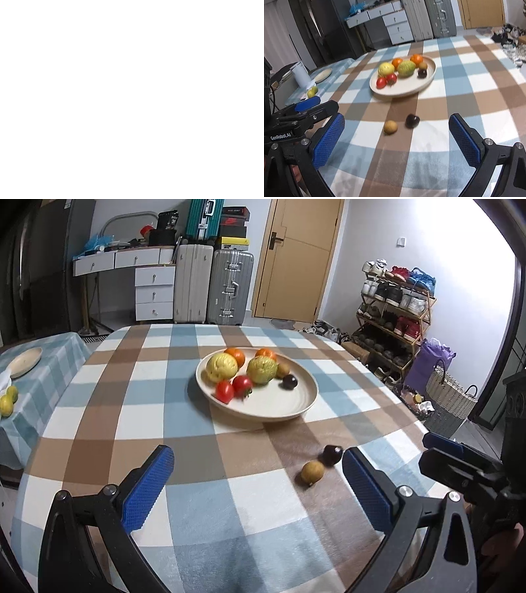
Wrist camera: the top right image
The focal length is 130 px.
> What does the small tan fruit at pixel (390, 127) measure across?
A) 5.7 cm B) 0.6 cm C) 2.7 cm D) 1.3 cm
C
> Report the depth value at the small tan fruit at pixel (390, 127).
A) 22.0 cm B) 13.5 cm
A
